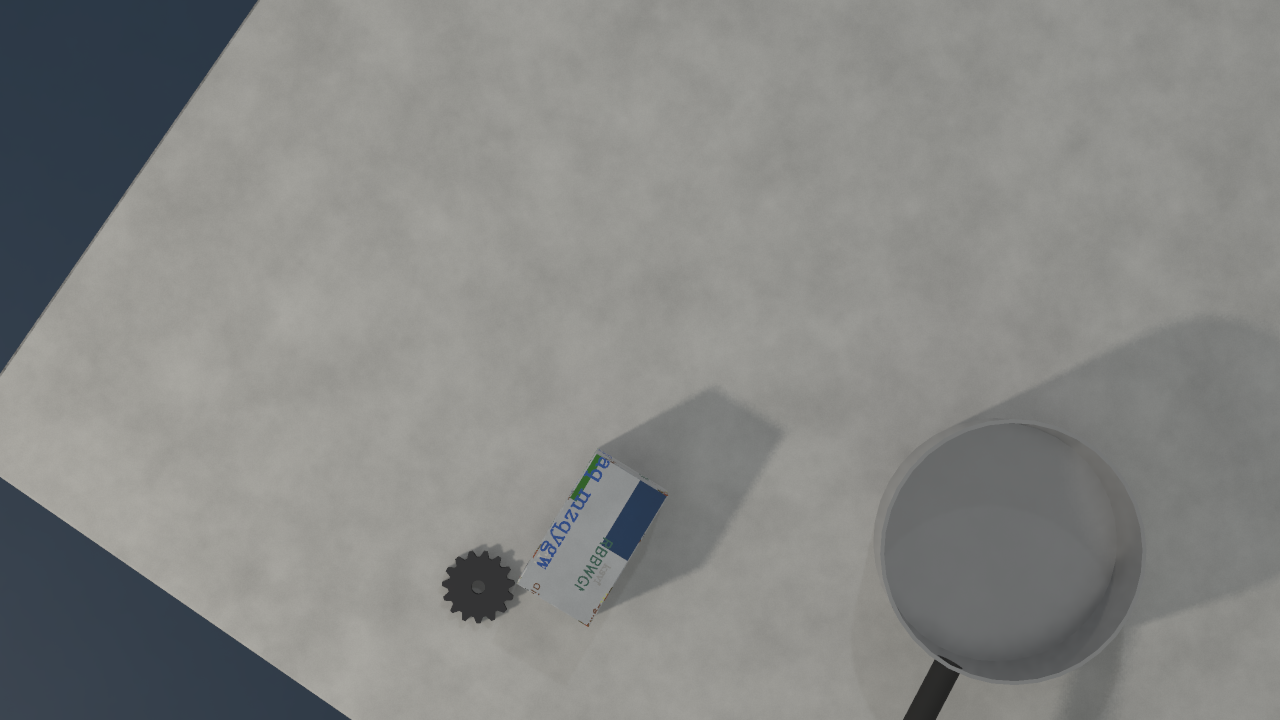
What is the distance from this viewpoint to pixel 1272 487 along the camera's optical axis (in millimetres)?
2593

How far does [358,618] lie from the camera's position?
2594mm

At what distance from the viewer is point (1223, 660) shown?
102.16 inches

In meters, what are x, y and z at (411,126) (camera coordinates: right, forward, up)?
(-0.179, 2.589, 0.183)

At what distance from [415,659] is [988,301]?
1.741 feet

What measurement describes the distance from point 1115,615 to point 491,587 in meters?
0.484

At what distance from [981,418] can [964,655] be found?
0.612 feet

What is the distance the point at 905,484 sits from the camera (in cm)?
258.9

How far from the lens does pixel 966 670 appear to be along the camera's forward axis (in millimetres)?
2493

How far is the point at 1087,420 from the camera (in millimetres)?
2592

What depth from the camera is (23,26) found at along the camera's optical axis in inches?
126.82

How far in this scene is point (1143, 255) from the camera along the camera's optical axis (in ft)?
8.498

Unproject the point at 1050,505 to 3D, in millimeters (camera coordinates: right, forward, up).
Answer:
(322, 2589, -114)

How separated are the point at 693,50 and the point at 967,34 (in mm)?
215
